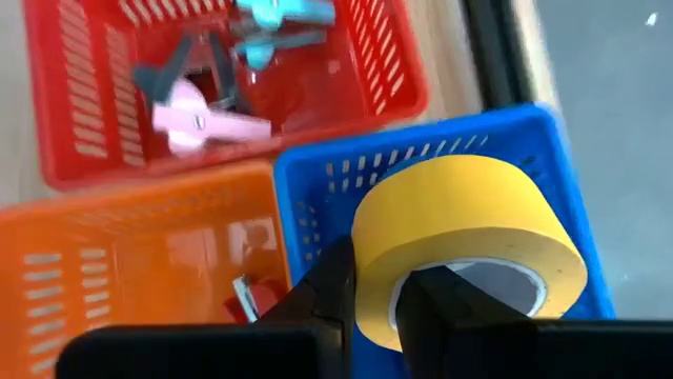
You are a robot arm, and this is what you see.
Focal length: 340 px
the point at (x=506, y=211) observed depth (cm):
7.4
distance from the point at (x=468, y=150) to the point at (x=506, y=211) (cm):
7.8
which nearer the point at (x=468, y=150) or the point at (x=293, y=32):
point at (x=468, y=150)
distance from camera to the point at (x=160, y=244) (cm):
17.7
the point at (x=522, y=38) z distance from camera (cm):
18.7
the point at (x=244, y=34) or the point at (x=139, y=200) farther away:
point at (x=244, y=34)
